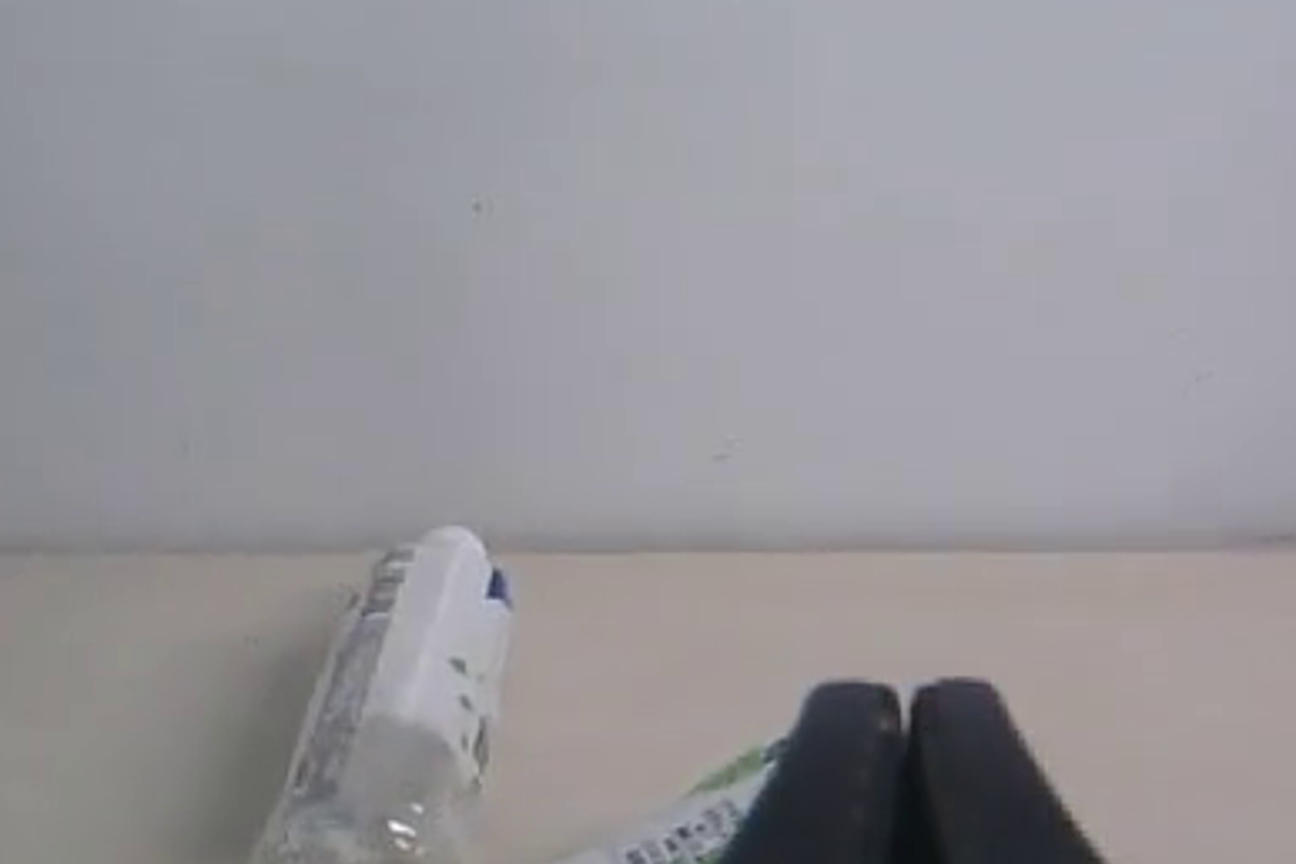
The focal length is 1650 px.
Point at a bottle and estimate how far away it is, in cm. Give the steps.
Location: (370, 825)
Edge pixels: (308, 713), (481, 778)
Size in the image = √((481 - 308)² + (778 - 713)²) = 185 px
Physical size ≈ 6.1 cm
Distance = focal length × physical size / size in the image = 1650 × 6.1 / 185 = 54.4 cm
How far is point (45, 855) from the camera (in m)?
0.59
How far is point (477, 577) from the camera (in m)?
0.64
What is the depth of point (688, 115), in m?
0.66
